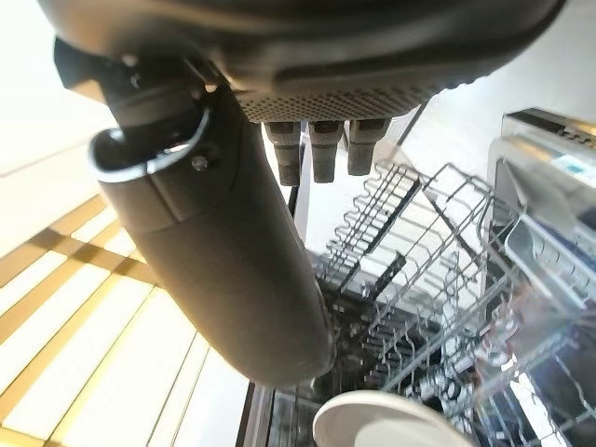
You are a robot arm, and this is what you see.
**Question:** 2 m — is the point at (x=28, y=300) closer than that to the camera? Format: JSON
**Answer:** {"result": true}

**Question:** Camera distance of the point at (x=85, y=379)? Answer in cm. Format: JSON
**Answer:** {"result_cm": 76.5}

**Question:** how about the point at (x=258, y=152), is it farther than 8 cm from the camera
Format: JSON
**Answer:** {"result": false}

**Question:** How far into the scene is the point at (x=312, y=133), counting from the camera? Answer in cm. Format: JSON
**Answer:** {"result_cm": 13.8}

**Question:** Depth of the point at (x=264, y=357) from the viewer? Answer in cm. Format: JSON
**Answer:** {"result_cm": 8.2}

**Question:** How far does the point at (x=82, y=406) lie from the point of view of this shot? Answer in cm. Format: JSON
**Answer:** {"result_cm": 72.7}

